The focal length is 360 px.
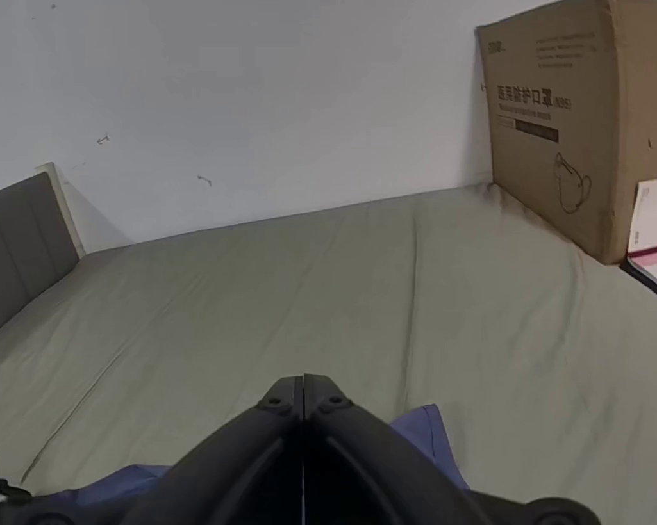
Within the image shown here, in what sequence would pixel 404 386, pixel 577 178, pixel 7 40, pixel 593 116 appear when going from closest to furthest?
pixel 404 386
pixel 593 116
pixel 577 178
pixel 7 40

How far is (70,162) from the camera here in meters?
1.058

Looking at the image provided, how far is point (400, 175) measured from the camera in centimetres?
111.2

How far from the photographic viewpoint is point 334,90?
993 millimetres

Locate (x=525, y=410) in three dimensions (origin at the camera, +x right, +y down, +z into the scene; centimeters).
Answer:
(22.8, 17.2, 36.2)

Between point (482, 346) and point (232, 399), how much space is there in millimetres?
349

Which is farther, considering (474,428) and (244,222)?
(244,222)

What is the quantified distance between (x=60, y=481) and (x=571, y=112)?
3.448 feet

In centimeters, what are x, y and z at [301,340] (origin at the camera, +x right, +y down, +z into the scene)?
(-4.1, 12.2, 56.2)

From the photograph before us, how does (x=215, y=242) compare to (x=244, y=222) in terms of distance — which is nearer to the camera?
(x=215, y=242)

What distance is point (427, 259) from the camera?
72.1 cm

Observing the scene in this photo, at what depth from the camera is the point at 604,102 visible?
18.94 inches

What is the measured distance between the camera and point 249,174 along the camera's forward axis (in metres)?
1.101

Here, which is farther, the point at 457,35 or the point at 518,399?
the point at 457,35

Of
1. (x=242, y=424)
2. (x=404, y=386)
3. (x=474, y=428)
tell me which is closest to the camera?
(x=242, y=424)

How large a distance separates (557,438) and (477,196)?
803 mm

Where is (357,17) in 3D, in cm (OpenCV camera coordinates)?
(9.8, -70.5, 89.5)

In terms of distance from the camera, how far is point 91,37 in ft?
2.855

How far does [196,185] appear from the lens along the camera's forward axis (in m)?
1.115

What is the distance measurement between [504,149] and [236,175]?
83.0 centimetres

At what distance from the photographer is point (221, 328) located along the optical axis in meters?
0.623

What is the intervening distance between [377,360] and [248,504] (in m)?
0.444

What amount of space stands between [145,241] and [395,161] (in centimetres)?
89.1
